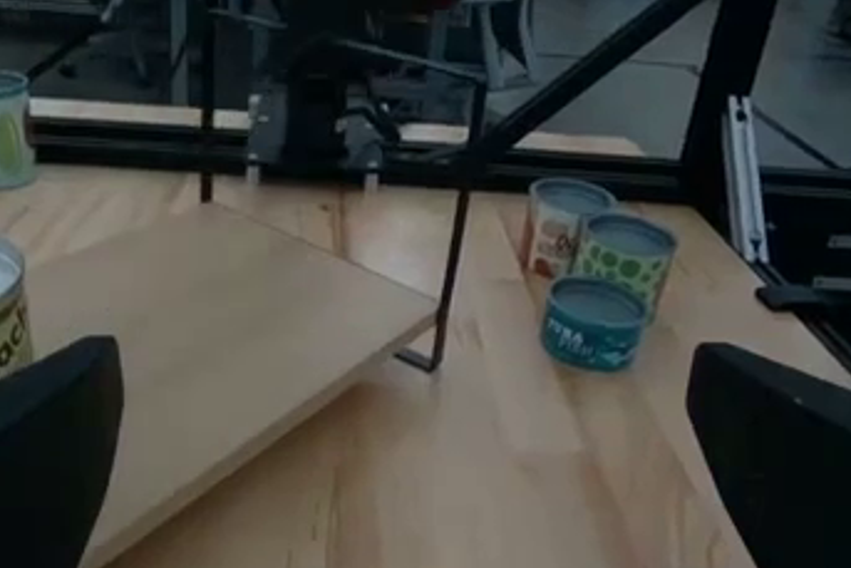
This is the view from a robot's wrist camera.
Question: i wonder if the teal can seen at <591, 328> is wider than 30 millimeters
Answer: yep

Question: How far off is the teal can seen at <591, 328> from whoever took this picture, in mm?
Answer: around 505 millimeters

